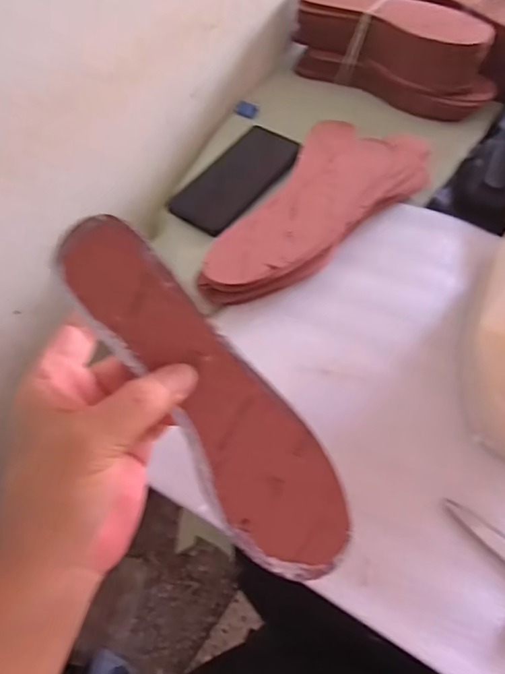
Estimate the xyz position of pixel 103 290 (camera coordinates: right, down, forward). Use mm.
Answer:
(-74, -23, 257)

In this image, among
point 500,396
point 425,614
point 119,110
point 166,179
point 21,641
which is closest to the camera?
point 21,641

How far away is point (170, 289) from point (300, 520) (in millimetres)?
151

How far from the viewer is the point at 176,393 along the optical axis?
0.258 metres

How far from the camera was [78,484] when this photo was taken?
0.768 ft

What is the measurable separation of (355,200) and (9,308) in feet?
1.212

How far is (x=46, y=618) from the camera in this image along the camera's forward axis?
0.251 m

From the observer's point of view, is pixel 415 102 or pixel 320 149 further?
pixel 415 102

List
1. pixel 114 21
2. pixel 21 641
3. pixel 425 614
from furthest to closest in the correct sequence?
pixel 114 21
pixel 425 614
pixel 21 641

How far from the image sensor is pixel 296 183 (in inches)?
21.07

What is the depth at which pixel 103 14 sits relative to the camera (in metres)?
0.471

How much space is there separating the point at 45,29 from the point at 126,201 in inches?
8.07

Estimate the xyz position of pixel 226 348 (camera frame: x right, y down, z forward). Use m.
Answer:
(-0.013, 0.006, 0.266)

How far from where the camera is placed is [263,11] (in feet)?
2.060

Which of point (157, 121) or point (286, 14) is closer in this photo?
point (157, 121)

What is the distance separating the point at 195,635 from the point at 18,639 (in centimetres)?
77.3

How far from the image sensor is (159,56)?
54.1 centimetres

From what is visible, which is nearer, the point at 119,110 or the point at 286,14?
the point at 119,110

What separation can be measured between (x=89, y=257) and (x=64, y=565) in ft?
0.476

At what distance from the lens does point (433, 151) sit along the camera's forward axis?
0.603 metres

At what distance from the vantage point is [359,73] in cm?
65.3

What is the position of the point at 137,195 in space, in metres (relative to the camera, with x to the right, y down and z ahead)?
(-0.137, -0.169, 0.620)

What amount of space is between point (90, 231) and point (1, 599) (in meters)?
0.175
